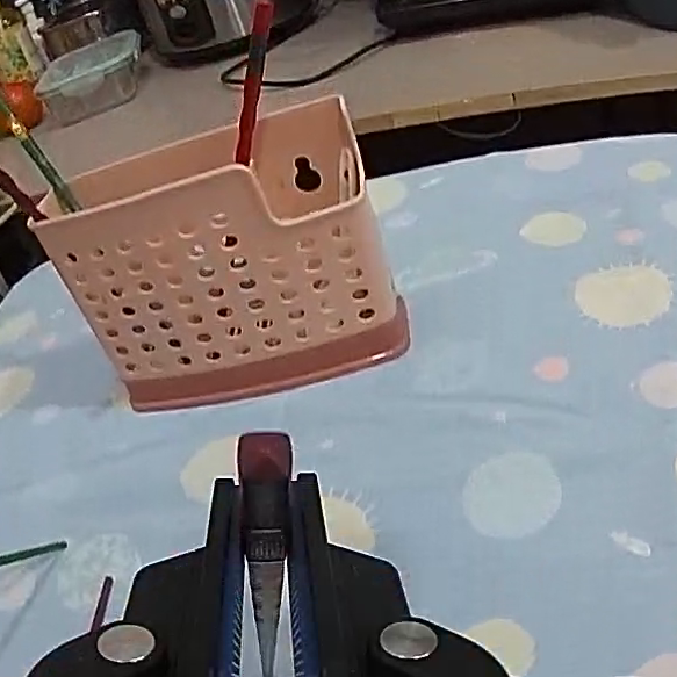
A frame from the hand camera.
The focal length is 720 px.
Operator: For my lab report, what is the width of the pink basket? Reply in plain English.
Robot: My estimate is 0.181 meters.
Operator: From the bright red chopstick at (252, 81), how far is the pink basket at (220, 281)? Reply in plain English.
Robot: That's roughly 0.111 meters.
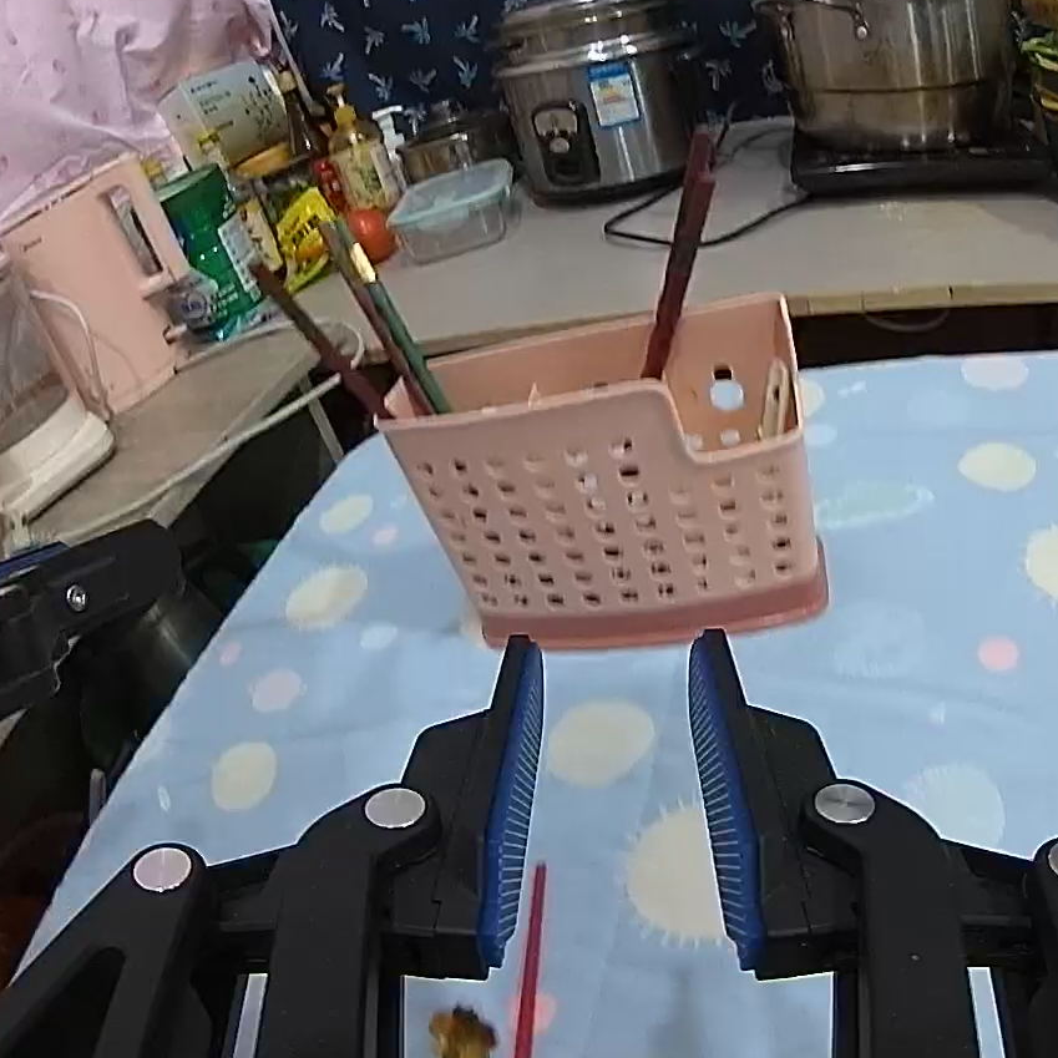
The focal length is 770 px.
Operator: For my lab report, what is the width of the pink perforated utensil basket? Reply in plain English.
Robot: My estimate is 0.177 meters.
Operator: From the pink perforated utensil basket at (605, 506), how far is the red chopstick at (529, 985)? Reply in plain English.
Robot: That's roughly 0.206 meters.
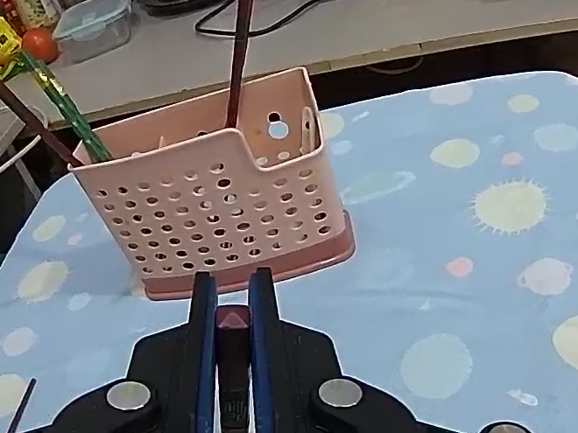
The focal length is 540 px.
Operator: From the blue dotted cloth at (525, 276), how far is the pink perforated utensil basket at (188, 193)? Reply in plain English.
Robot: That's roughly 0.253 meters.
